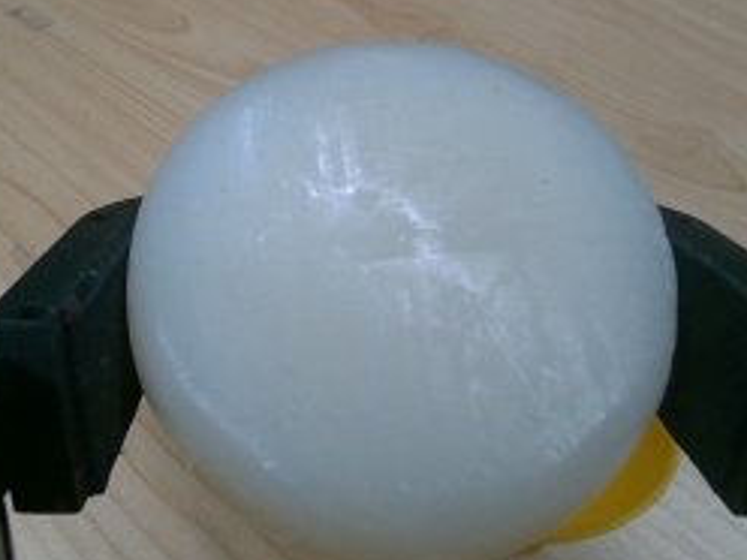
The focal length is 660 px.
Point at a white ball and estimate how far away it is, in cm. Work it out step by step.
Location: (402, 269)
Edge pixels: (131, 310), (673, 310)
Size in the image = 673 - 131 = 542 px
Real size ≈ 6.3 cm
Depth = focal length * real size / size in the image = 660 * 6.3 / 542 = 7.7 cm
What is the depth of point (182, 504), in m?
0.179
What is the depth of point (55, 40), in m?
0.278
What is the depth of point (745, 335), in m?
0.073
